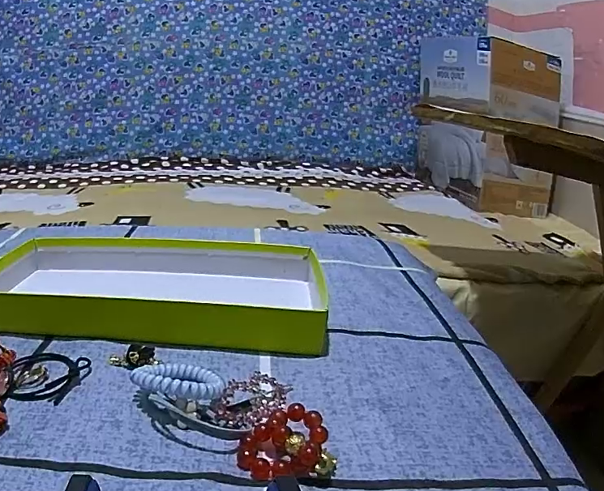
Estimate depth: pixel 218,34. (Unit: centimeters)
Maybe 152.4 cm.

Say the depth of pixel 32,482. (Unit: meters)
Estimated at 0.183 m.

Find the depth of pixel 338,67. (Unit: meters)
Somewhere near 1.629 m.

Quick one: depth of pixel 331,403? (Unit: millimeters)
Somewhere near 284 mm.

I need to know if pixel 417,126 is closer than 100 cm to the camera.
no

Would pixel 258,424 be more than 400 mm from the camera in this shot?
no

